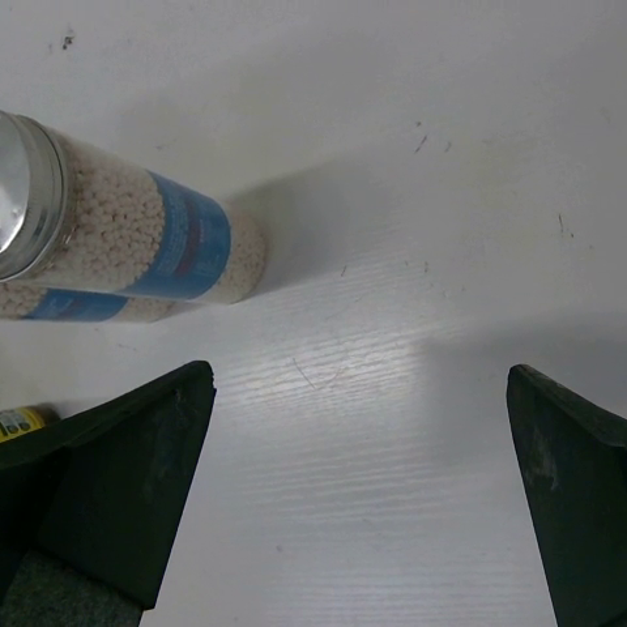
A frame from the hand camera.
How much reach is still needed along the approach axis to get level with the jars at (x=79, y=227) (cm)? 5.5
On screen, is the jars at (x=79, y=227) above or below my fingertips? above
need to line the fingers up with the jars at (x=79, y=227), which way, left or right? left
